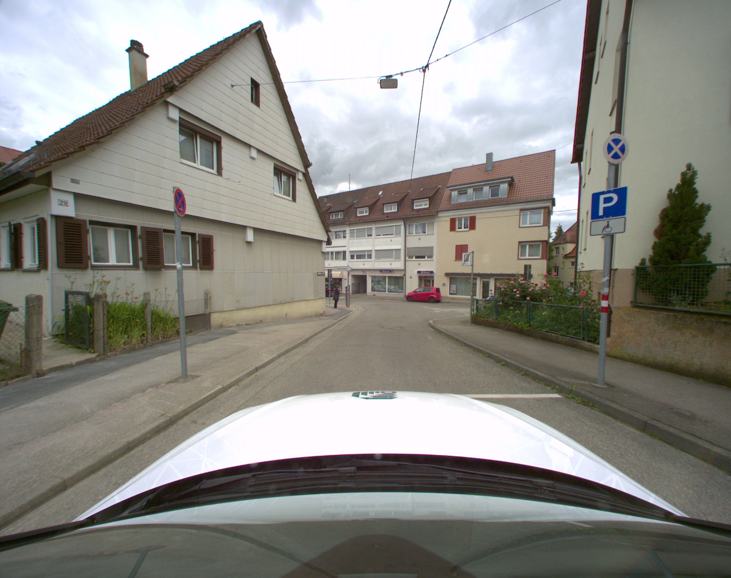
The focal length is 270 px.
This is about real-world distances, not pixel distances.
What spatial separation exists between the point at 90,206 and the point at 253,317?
5.29 m

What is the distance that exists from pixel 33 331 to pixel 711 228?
11061 millimetres

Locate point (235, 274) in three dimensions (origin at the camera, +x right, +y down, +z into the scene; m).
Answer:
(-4.61, -0.43, 9.36)

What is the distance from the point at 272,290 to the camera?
35.4 ft

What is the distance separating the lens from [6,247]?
7.06 metres

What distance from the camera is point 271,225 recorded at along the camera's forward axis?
412 inches

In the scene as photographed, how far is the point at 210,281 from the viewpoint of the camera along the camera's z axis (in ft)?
28.1

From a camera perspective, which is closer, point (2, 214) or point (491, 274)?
point (2, 214)

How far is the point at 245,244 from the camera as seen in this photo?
968cm

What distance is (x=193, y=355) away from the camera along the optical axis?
5622mm

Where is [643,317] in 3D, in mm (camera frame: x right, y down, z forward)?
(4910, 532, 4915)

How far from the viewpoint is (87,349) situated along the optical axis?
517 centimetres

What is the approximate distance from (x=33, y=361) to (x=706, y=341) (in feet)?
32.8

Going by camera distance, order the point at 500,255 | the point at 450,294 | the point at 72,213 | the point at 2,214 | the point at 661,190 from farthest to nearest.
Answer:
the point at 450,294 > the point at 500,255 > the point at 2,214 > the point at 72,213 > the point at 661,190

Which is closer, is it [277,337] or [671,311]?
[671,311]

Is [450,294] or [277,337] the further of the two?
[450,294]

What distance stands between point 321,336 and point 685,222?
8.57m

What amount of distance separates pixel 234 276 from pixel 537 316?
9676mm

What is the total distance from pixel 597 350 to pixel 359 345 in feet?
17.7

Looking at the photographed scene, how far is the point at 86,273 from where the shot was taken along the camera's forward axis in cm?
604

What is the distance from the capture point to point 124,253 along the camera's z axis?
7.05 metres

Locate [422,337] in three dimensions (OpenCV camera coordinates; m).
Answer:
(1.69, 1.62, 8.87)

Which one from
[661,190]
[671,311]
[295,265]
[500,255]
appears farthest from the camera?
[500,255]
